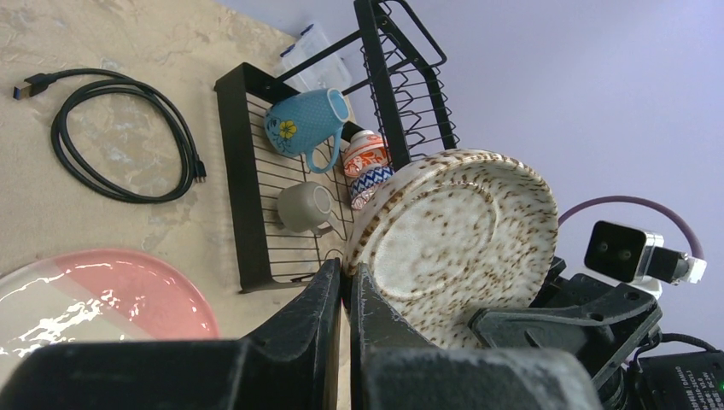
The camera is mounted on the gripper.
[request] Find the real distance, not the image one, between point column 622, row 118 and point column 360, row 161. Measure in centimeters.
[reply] 51 cm
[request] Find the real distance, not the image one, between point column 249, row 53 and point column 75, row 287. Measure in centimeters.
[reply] 43 cm
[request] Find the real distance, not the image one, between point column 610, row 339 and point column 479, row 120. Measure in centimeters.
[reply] 66 cm
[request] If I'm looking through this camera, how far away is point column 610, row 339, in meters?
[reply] 0.22 m
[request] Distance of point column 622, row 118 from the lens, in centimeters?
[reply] 70 cm
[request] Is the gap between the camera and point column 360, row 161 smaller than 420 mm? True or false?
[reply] false
